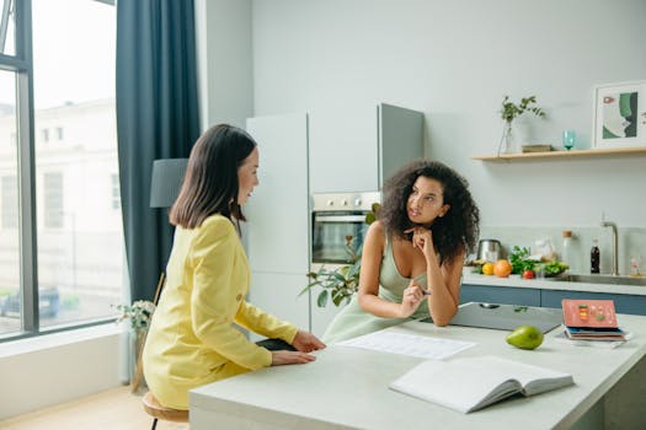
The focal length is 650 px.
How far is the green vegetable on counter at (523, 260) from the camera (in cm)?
379.9
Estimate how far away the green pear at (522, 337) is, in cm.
173.6
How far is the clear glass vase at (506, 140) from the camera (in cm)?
410.2
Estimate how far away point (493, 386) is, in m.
1.36
